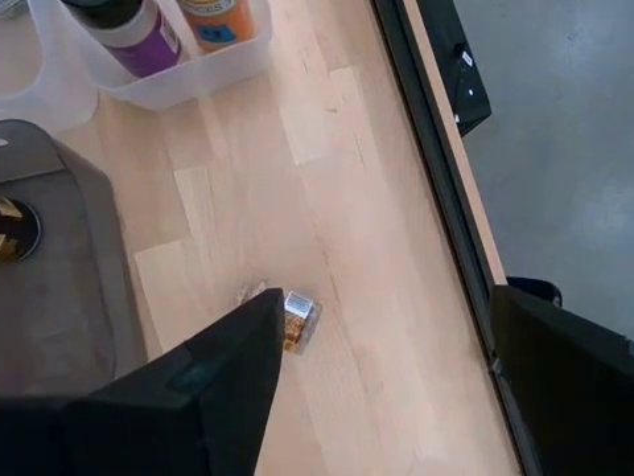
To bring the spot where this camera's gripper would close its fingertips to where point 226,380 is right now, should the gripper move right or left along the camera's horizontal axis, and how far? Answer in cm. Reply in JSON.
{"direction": "left", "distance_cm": 3.1}

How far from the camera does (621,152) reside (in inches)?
48.57

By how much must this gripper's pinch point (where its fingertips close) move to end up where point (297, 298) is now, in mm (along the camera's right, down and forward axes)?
(-30, 25, 204)

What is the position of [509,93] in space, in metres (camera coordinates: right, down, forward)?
(0.569, -0.428, 1.240)

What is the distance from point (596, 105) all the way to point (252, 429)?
4.935 ft

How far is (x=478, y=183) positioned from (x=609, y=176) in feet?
1.33

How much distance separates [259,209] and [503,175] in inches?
41.83

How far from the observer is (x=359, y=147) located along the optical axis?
13.88 inches

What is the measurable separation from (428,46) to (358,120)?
0.08 meters

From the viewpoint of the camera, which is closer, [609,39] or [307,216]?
[307,216]

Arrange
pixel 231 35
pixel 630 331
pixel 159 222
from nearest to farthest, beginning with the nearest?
pixel 231 35
pixel 159 222
pixel 630 331

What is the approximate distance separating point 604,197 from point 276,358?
142.0cm

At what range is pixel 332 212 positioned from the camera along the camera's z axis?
349 millimetres

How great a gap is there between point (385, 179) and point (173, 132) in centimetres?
17.4

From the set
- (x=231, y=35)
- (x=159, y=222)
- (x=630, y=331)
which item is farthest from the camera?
(x=630, y=331)

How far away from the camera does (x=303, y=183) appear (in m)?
0.35

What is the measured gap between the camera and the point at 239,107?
35.3cm

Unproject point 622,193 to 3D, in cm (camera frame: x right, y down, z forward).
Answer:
(91.0, -13.2, 122.4)

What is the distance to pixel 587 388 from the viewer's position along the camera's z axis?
0.07 metres

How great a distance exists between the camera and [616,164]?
123.1 centimetres

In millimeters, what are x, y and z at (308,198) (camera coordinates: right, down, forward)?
(-6, -32, 350)

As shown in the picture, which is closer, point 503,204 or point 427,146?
point 427,146

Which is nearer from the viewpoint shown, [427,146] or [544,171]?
[427,146]

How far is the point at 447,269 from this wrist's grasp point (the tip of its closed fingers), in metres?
0.26

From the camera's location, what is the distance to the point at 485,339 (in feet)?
1.10

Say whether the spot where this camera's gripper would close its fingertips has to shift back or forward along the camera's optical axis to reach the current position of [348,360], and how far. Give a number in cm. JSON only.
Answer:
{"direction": "forward", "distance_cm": 23.3}

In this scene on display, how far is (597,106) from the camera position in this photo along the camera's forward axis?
1.24 metres
